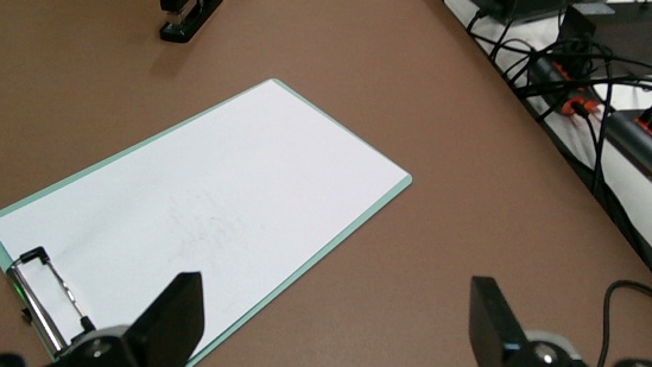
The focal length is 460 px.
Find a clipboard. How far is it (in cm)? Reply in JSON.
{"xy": [251, 189], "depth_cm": 43.1}
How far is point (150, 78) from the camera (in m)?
0.542
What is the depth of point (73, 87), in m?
0.518
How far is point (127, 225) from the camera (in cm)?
38.9
